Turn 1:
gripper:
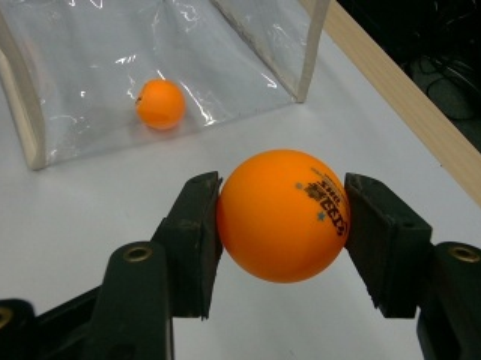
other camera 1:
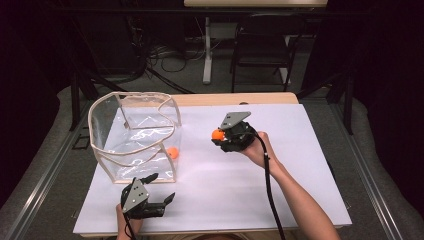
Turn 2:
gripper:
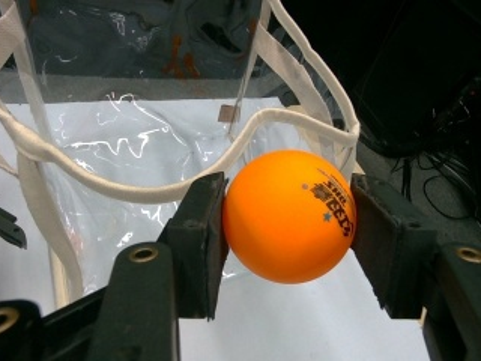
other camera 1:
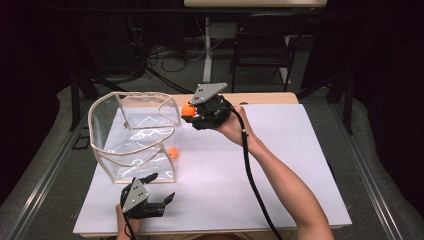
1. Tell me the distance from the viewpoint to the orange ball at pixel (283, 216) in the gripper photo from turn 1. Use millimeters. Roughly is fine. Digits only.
82
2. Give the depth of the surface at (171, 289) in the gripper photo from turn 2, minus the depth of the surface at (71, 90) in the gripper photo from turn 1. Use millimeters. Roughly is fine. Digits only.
-224
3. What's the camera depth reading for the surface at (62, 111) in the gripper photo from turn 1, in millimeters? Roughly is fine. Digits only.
272
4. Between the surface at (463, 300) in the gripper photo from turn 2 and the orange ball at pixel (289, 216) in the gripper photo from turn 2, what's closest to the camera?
surface at (463, 300) in the gripper photo from turn 2
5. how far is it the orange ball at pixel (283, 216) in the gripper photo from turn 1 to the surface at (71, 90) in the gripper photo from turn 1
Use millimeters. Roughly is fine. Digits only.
270
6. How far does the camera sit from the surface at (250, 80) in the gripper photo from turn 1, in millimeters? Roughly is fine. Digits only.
337
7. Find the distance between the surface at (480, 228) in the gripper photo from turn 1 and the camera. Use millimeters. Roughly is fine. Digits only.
290
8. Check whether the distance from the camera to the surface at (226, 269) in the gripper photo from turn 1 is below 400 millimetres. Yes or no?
yes
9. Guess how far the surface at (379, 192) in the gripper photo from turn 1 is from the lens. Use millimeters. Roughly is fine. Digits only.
87
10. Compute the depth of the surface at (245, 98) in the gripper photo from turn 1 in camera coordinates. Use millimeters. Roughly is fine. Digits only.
322
